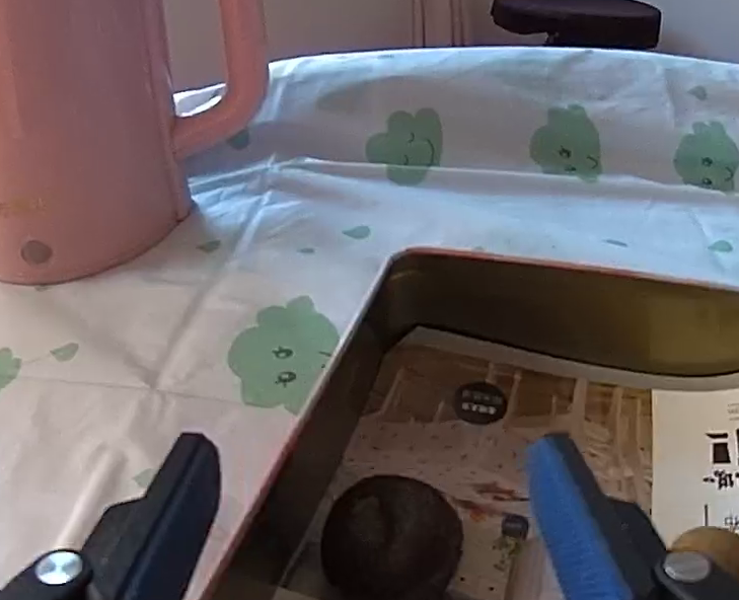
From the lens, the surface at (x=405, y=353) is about 229 mm away.
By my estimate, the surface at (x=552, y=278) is 204 mm from the camera.
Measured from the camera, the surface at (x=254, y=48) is 310 mm away.
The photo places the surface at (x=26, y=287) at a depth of 294 mm.
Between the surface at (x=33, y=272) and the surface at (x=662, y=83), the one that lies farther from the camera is the surface at (x=662, y=83).
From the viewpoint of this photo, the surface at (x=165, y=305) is 273 mm away.
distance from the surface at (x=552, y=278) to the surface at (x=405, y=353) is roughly 61 mm
